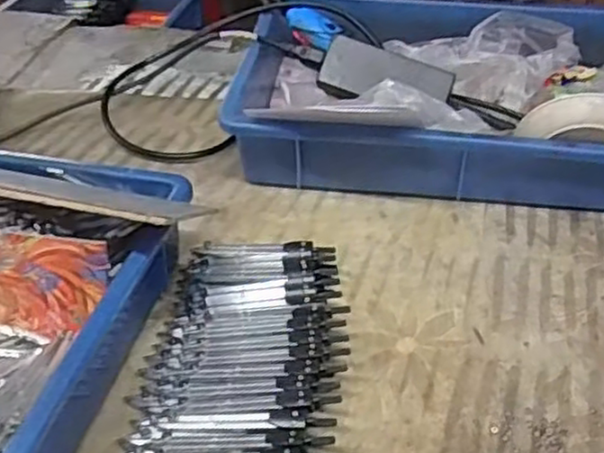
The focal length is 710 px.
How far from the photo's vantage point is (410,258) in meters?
0.60

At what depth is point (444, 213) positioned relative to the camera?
2.115 feet

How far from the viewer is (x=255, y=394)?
1.520 ft

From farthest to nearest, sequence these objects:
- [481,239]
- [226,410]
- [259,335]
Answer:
[481,239]
[259,335]
[226,410]

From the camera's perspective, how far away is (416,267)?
593 millimetres

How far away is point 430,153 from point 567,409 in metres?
0.25

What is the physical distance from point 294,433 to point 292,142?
27.6 centimetres

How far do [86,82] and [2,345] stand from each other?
40.2 cm

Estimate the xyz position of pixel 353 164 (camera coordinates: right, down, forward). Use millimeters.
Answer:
(48, -56, 646)

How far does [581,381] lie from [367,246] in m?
0.21

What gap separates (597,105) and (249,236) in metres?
0.31

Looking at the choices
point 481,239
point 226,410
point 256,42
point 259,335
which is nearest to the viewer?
point 226,410

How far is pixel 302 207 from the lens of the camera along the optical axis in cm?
65.2

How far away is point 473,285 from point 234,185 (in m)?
0.24

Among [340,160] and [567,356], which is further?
[340,160]

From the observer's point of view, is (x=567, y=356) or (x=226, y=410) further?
(x=567, y=356)

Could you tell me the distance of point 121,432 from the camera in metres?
0.47

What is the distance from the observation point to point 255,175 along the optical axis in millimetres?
661

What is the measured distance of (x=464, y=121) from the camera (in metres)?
0.65

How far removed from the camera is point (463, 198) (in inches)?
25.46

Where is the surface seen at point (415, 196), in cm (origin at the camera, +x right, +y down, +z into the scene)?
(10.7, -2.8, 66.0)

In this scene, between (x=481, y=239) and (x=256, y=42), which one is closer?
(x=481, y=239)

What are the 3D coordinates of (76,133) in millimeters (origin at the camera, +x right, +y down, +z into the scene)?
(-219, -91, 733)
